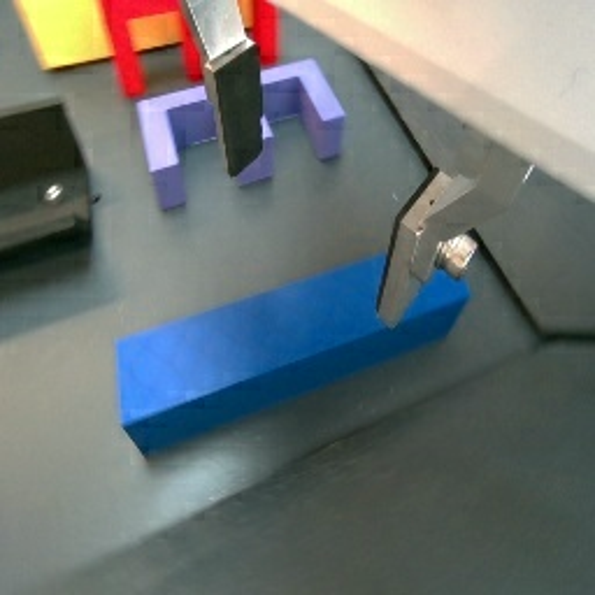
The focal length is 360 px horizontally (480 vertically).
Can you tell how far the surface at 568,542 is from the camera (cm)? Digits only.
12.4
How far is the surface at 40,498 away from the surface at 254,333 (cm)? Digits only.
13.2
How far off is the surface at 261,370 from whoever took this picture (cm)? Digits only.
18.7
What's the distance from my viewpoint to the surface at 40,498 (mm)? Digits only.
192
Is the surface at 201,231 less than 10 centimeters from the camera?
No.
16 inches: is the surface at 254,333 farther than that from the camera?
No.
